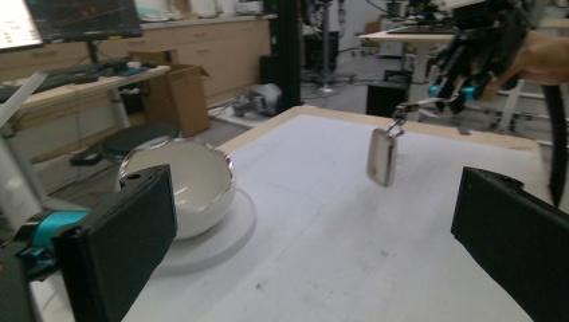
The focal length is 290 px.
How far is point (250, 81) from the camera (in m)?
3.261
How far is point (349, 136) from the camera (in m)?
0.634
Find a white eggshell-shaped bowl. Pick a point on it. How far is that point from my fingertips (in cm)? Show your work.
Where the fingertips would meet: at (309, 180), depth ≈ 11.4 cm
White eggshell-shaped bowl: at (201, 171), depth ≈ 38.8 cm
Ahead = object depth - fingertip depth = 38.8 - 11.4 = 27.4 cm
Right of the fingertips ≈ -12.0 cm
Down from the fingertips ≈ 0.6 cm
Straight-line distance = sqrt(ahead^2 + right^2 + down^2) = sqrt(27.4^2 + (-12.0)^2 + 0.6^2) = 29.9 cm
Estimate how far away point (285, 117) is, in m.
0.806
